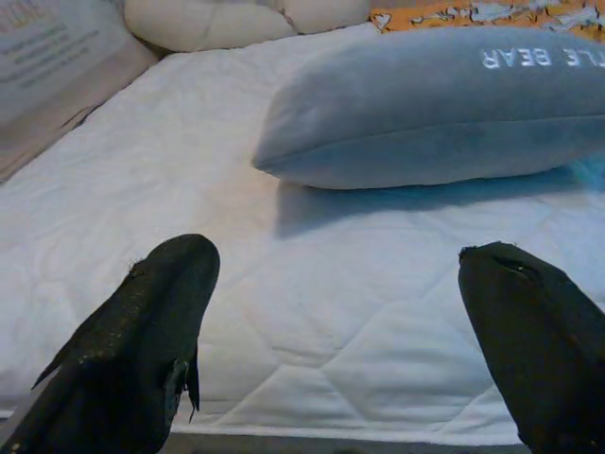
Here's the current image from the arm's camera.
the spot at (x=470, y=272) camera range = 0.096 m
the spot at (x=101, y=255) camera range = 0.444 m
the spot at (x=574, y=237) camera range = 0.361 m
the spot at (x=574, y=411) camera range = 0.062 m
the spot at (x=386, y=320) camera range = 0.333 m
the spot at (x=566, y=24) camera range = 0.826 m
